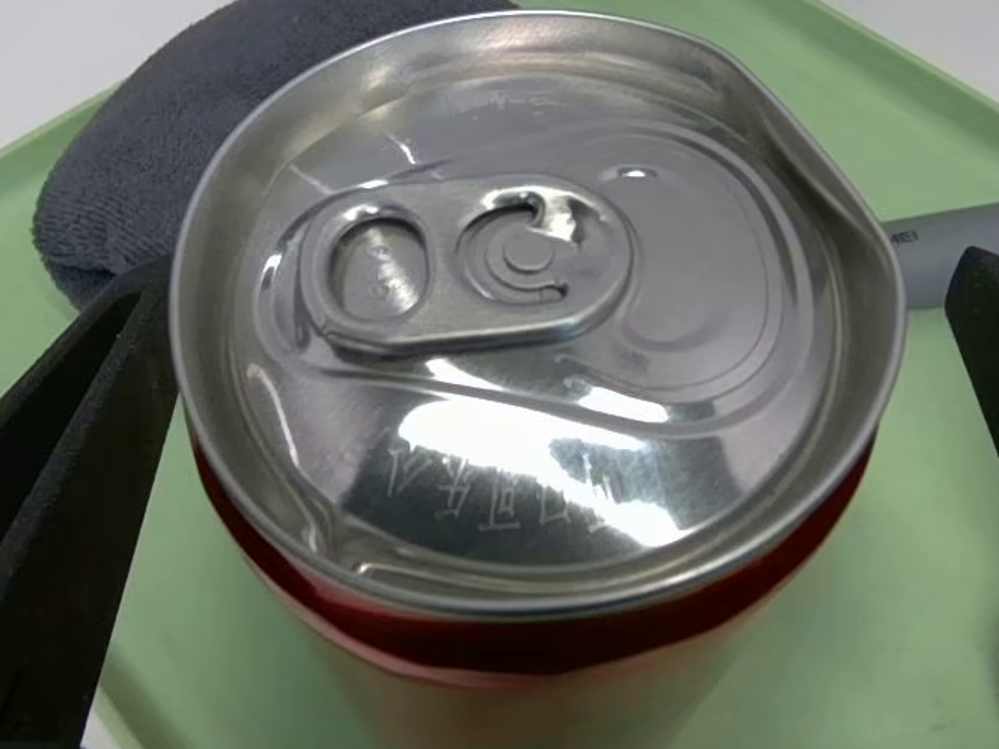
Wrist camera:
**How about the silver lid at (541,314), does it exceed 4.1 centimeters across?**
yes

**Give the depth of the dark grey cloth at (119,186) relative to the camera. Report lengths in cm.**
21.8 centimeters

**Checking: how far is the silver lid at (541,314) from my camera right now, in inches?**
3.4 inches

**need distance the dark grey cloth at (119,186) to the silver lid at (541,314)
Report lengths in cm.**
16.0 centimeters

